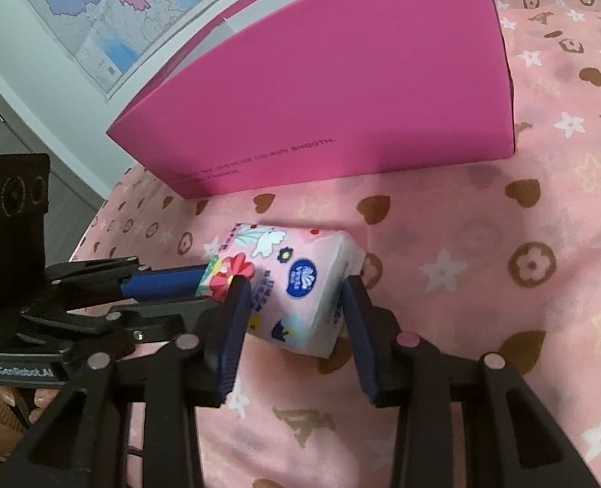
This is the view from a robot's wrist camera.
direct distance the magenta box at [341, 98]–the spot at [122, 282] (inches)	6.2
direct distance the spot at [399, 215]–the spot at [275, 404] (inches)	4.2
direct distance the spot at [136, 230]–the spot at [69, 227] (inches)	48.4
